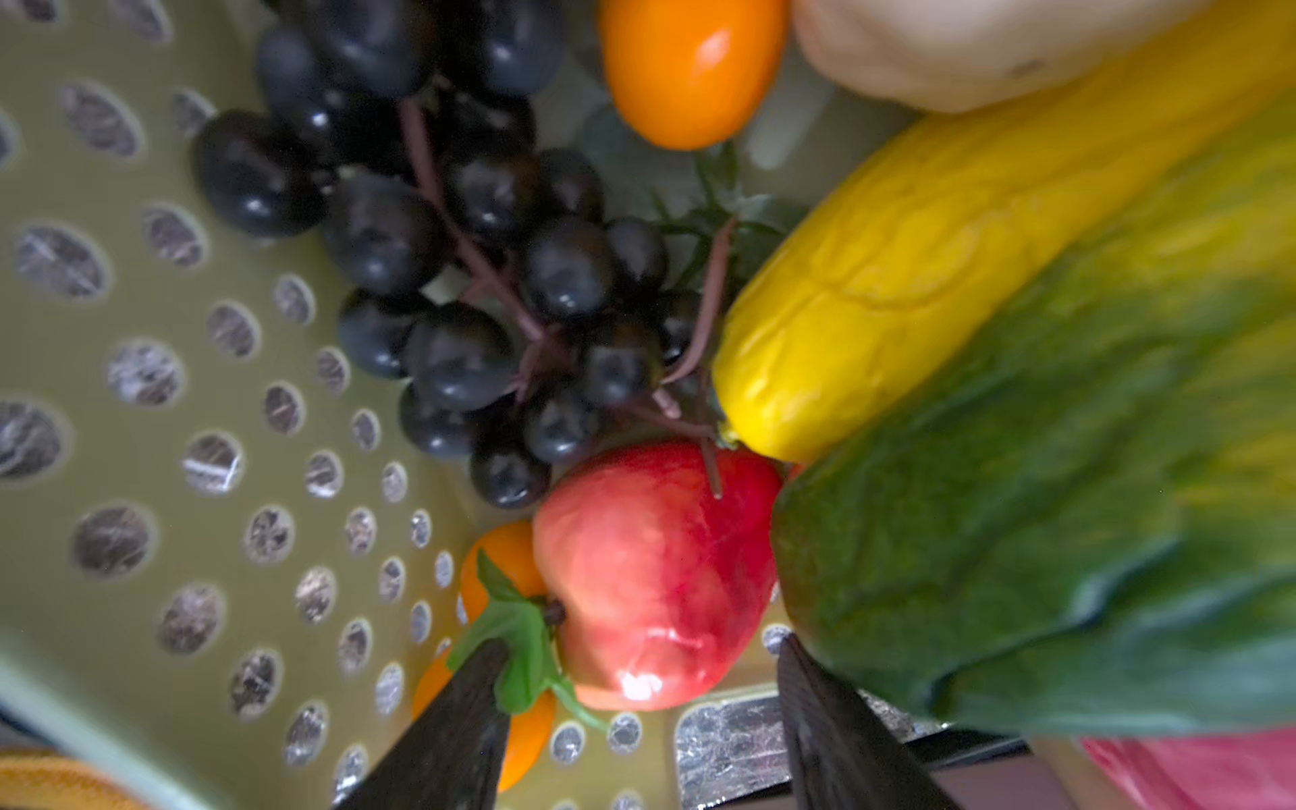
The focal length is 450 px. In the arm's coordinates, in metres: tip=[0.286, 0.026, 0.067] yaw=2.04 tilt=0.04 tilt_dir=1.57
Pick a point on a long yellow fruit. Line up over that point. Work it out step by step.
Long yellow fruit: pixel (960, 209)
Going straight down, the gripper lands at: (643, 660)
Offset right in the image: about 0.050 m
Offset up in the image: about 0.081 m
Image right, in the arm's axes = (cos(yaw), sin(yaw)) = (cos(2.04), sin(2.04)) = (-0.452, 0.892)
Image up, in the arm's axes = (-sin(yaw), cos(yaw)) = (-0.892, -0.452)
Move = offset right * image right + offset up * image up = 0.050 * (-0.452, 0.892) + 0.081 * (-0.892, -0.452) = (-0.095, 0.008) m
Goal = tip + move = (0.286, 0.026) + (-0.095, 0.008) = (0.191, 0.034) m
Distance to move = sqrt((-0.095)^2 + 0.008^2) = 0.095 m
Lined up before moving (within 0.02 m)? 0.095 >= 0.02, so no
